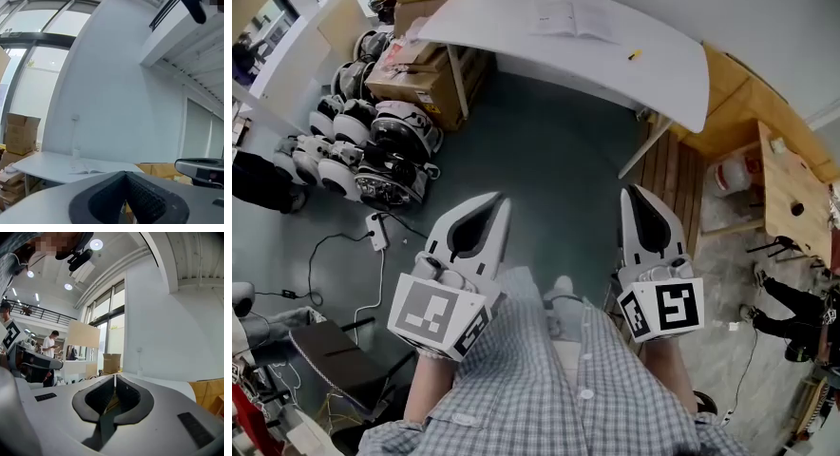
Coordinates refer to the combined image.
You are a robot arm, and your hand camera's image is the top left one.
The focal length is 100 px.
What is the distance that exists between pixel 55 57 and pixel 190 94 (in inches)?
119.06

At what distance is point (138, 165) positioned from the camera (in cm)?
128.0

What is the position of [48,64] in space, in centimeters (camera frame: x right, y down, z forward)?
(-116.5, -89.4, 163.0)

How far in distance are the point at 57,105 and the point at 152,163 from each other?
5.484 ft

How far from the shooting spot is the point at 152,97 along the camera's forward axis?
1604mm

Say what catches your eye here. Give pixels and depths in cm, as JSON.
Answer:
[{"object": "notebook", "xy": [85, 170], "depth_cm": 74.3}]

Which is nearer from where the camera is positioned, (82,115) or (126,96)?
(82,115)

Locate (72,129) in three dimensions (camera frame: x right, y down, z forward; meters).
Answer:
(-0.516, 0.216, 1.235)

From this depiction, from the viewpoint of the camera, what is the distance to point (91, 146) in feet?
4.11

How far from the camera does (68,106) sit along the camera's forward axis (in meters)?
1.27

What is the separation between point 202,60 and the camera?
133.3 cm

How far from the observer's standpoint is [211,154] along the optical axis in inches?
86.70

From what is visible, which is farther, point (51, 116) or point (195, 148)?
point (195, 148)

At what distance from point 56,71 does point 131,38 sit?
1.51 meters

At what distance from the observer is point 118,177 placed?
0.284 ft

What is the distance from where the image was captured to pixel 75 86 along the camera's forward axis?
1.33 m

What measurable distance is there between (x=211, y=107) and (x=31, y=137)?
4.36m

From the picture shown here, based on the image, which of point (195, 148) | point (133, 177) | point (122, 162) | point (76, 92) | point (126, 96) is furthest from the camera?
point (195, 148)
